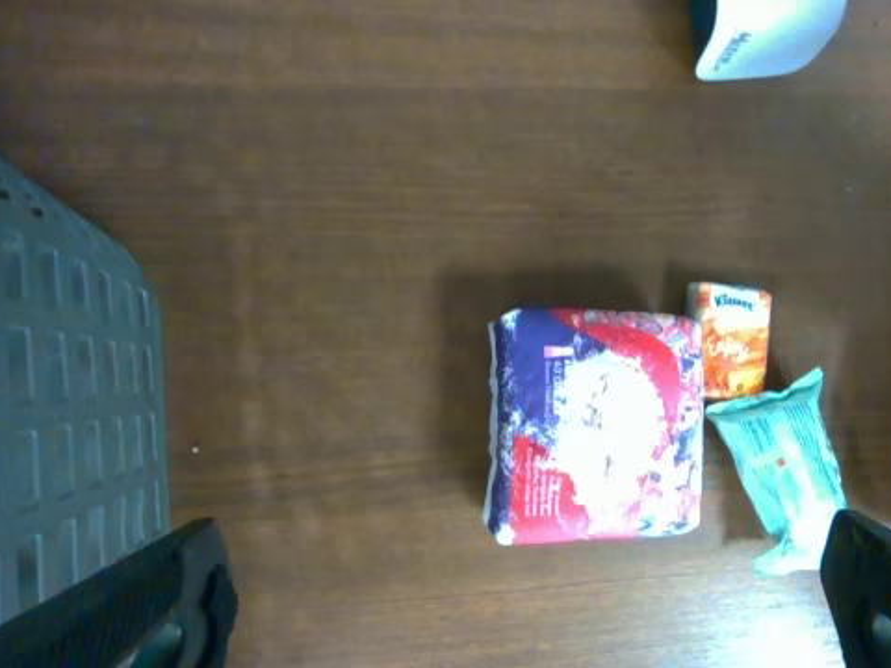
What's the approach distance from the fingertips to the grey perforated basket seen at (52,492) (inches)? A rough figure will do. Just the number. 4
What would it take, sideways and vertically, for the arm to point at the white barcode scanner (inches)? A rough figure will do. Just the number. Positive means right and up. (6, 3)
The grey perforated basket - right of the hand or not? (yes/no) No.
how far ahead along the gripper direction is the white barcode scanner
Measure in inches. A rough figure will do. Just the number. 14
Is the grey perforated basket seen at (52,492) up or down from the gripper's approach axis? down
